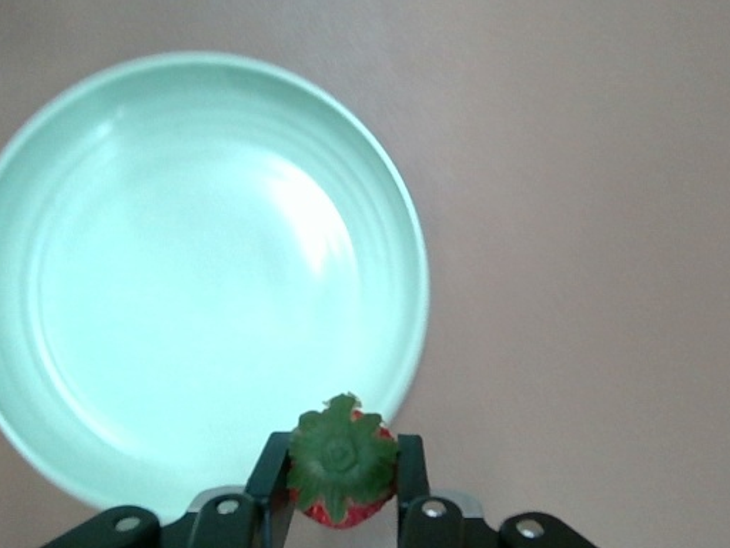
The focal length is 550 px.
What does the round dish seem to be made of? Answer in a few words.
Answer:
Glossy ceramic or plastic
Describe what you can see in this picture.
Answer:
A black two-fingered gripper at the bottom of the view is holding a red strawberry with a green leafy top. Beside it is an empty mint-green round plate, partly cut off at the left edge. Both are seen against a plain greyish-brown surface.
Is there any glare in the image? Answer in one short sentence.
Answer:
Yes, there is a bright white reflection on the shiny dish.
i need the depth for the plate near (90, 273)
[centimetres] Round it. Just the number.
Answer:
25
